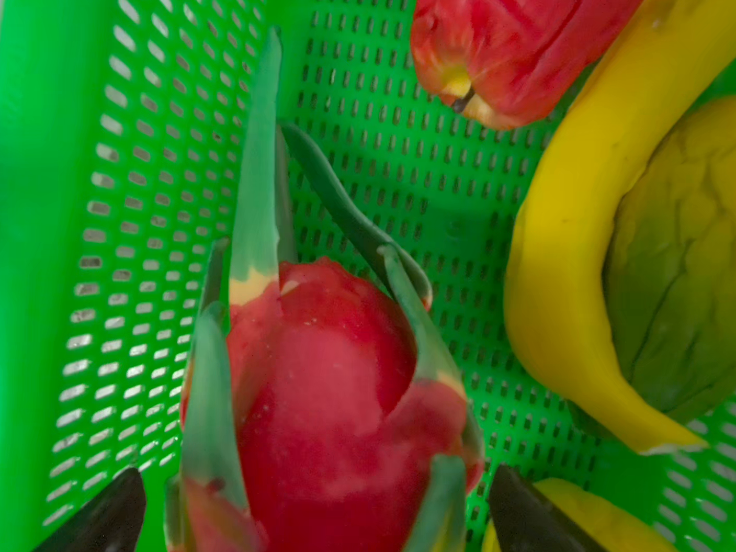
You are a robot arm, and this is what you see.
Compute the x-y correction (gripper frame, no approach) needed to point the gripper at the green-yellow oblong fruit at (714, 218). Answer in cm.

12.7 cm right; 5.5 cm up.

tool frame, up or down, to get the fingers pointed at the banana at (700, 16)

Up.

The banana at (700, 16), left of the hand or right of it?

Right.

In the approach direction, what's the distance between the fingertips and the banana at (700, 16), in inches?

2.3 in.

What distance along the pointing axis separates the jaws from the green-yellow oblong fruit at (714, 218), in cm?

4.5 cm.

